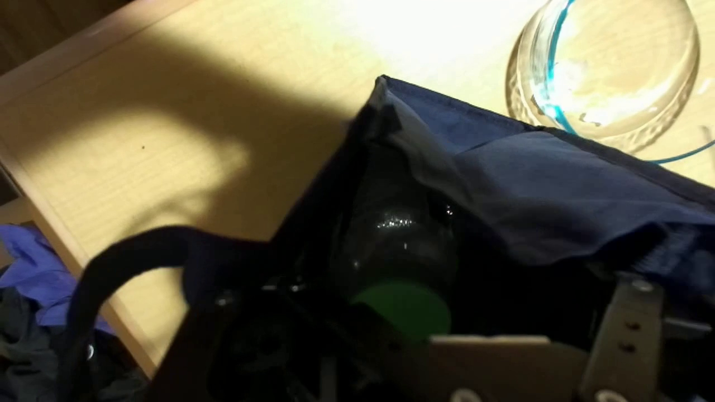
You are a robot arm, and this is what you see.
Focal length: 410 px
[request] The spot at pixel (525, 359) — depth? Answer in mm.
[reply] 90
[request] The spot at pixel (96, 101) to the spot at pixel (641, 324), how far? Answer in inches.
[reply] 16.3
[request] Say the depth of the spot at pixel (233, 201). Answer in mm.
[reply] 386
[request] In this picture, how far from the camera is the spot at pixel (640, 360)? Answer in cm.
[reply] 8.1
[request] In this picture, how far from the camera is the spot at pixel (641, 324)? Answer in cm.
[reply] 9.2
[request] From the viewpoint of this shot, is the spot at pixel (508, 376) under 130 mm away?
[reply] Yes.
